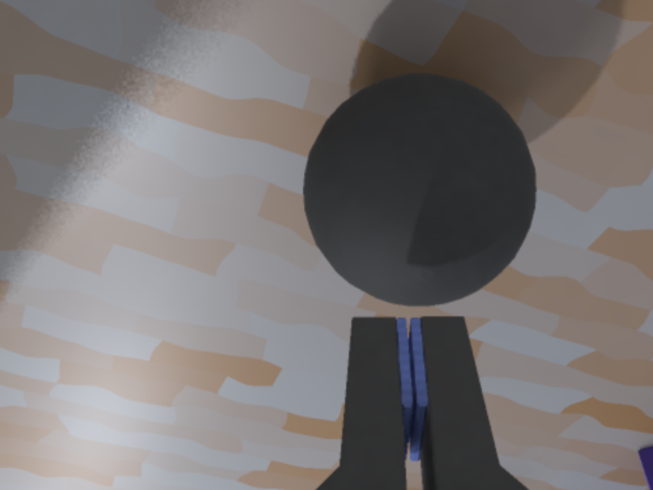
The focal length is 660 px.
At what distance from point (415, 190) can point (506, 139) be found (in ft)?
0.081

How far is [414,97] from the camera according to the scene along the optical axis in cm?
14.1

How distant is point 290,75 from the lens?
0.567 feet

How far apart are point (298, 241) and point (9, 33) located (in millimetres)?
99

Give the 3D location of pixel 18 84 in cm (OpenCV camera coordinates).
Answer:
(-8.2, -4.3, 17.8)

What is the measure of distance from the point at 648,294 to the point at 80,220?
7.61 inches

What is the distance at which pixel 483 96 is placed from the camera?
0.147m

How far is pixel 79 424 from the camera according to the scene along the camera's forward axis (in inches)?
11.62

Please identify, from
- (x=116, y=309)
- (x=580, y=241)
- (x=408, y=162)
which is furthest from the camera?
(x=116, y=309)

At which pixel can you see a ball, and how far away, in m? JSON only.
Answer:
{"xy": [419, 190], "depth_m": 0.134}

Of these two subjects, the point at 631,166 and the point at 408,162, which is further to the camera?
the point at 631,166

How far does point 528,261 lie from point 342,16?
105 mm

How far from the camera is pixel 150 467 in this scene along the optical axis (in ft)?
1.053

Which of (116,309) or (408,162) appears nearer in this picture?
(408,162)

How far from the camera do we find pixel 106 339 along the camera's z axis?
25.3 centimetres

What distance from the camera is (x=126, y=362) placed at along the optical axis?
0.263 meters

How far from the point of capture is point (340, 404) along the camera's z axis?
0.280m

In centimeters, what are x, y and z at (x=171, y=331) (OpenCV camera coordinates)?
(-5.8, 3.2, 24.8)
